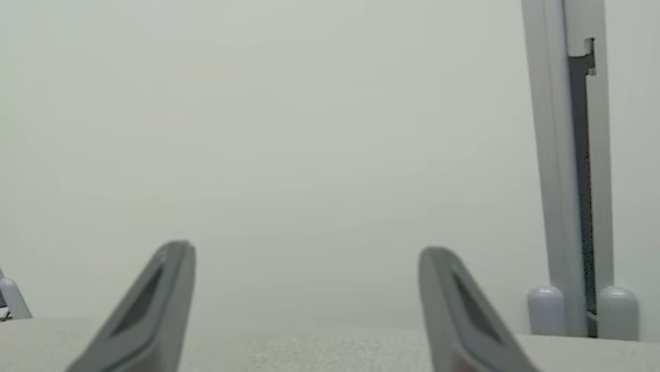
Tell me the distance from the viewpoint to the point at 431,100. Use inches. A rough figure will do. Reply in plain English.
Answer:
Relative to the camera, the point at 431,100 sits at a depth of 24 in.
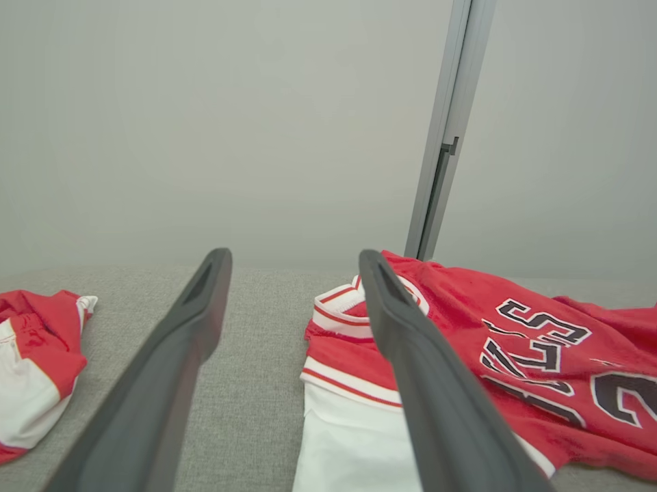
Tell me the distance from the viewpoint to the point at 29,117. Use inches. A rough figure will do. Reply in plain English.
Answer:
Relative to the camera, the point at 29,117 sits at a depth of 23 in.
